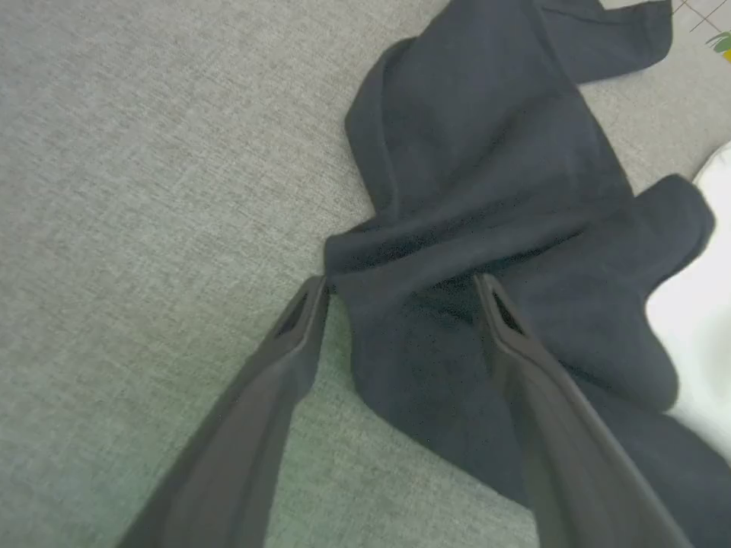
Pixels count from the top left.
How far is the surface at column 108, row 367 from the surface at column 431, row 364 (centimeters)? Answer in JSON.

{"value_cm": 9.4}

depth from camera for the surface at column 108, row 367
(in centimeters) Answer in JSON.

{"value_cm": 10.6}

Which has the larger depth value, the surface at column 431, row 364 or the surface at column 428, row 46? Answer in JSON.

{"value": "surface at column 428, row 46"}

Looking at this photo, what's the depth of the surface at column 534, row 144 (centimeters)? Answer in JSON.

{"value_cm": 15.4}

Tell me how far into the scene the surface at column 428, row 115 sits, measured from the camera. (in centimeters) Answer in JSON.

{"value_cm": 15.4}

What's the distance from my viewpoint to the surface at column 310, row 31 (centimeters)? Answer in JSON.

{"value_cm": 15.4}

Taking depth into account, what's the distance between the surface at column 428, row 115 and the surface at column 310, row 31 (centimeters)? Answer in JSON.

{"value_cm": 6.1}

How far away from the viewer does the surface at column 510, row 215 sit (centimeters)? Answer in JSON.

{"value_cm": 14.6}

